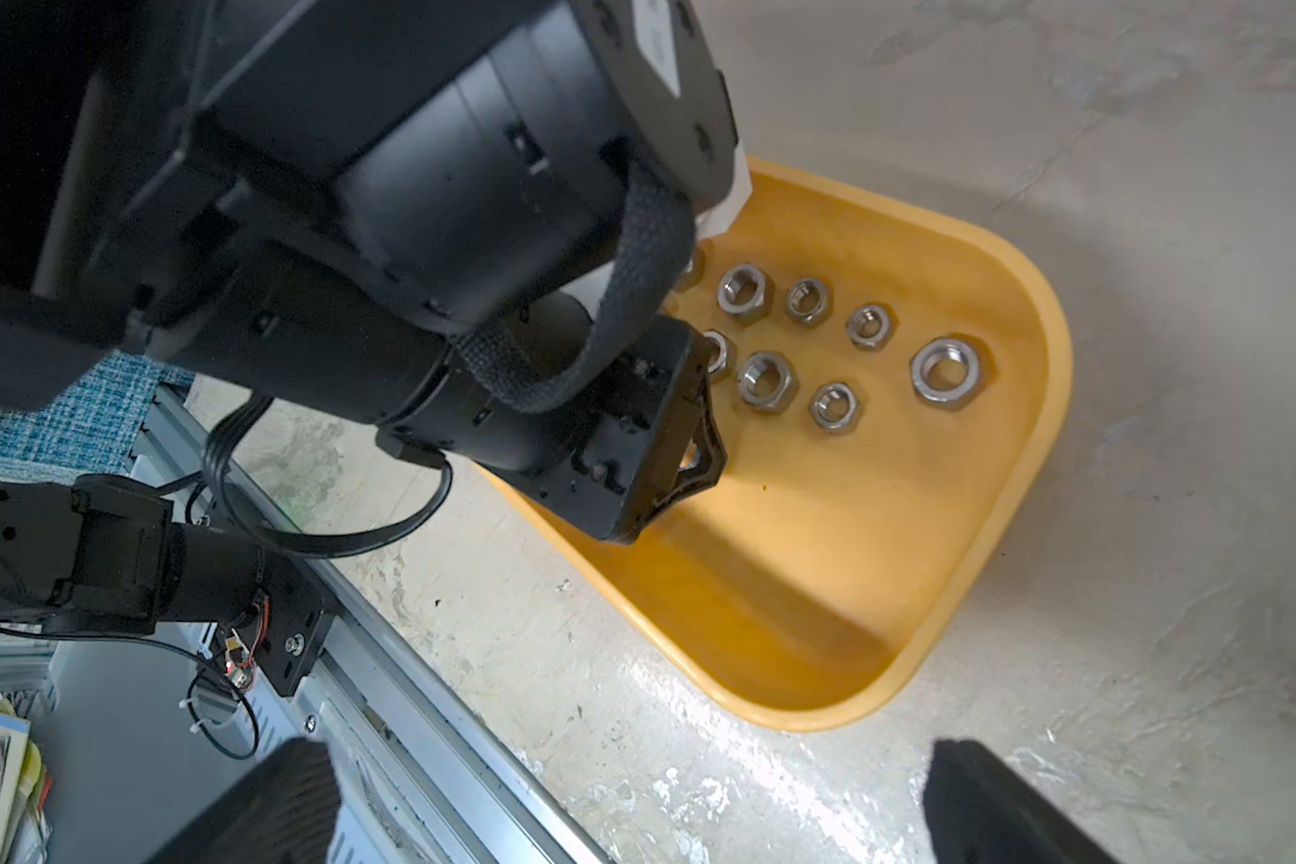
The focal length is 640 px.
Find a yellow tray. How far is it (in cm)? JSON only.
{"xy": [793, 583], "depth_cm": 27.0}
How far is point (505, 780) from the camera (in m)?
0.329
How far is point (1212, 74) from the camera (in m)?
0.229
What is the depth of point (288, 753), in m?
0.088
